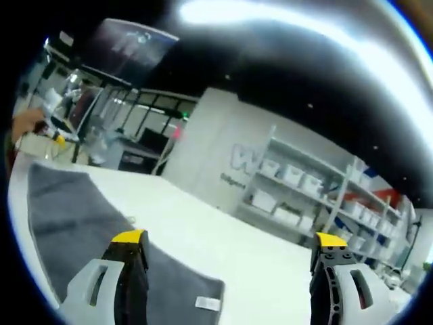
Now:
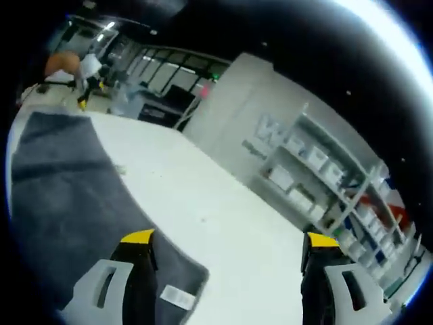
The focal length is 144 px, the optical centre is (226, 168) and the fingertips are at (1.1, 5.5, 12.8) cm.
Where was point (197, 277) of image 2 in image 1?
[217, 289]
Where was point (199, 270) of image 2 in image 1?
[217, 283]
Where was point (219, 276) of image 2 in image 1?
[235, 287]
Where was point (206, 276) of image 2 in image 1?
[223, 287]
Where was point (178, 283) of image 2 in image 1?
[205, 294]
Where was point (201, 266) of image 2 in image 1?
[217, 279]
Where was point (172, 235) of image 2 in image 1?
[190, 262]
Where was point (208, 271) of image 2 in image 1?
[224, 283]
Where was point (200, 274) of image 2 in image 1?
[219, 287]
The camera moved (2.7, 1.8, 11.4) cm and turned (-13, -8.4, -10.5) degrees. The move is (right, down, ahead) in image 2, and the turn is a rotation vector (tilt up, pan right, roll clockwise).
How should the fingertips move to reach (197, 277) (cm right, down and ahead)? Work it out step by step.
In image 1: (217, 289)
Lens distortion: too large to triangulate
Depth ~ 20.9 cm
Right of the camera ~ -5.3 cm
Down from the camera ~ 20.6 cm
Offset = (right, down, depth) - fingertips = (-5.3, 20.6, 20.9) - (1.1, 5.5, 12.8) = (-6.4, 15.1, 8.1) cm
Between the fingers? no
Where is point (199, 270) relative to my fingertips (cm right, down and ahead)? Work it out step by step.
In image 1: (217, 283)
Lens distortion: too large to triangulate
Depth ~ 22.6 cm
Right of the camera ~ -5.2 cm
Down from the camera ~ 20.0 cm
Offset = (right, down, depth) - fingertips = (-5.2, 20.0, 22.6) - (1.1, 5.5, 12.8) = (-6.3, 14.5, 9.8) cm
Between the fingers? no
